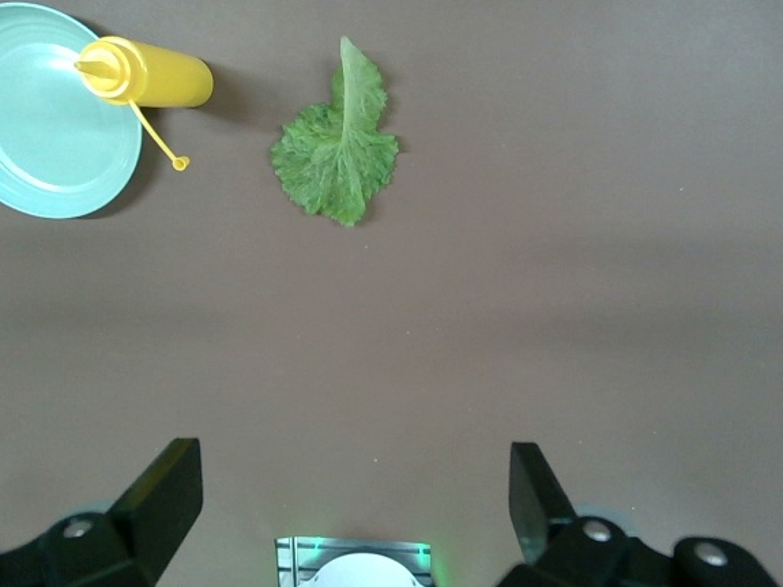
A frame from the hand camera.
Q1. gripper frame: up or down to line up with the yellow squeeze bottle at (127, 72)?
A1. Move the gripper up.

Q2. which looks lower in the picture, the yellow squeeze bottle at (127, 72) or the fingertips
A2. The fingertips are lower in the picture.

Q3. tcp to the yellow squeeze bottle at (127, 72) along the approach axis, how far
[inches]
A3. 9.0 inches forward.

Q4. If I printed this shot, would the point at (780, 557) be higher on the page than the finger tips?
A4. No.

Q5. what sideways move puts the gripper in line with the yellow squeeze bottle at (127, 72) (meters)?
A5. 0.176 meters left, roughly.

